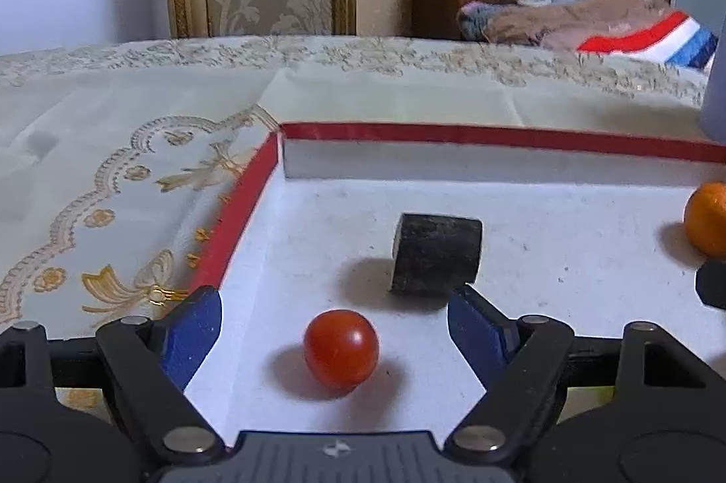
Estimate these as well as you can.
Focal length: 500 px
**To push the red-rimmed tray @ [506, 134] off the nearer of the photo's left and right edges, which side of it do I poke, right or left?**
Left

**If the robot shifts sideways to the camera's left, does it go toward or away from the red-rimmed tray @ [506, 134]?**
Away from

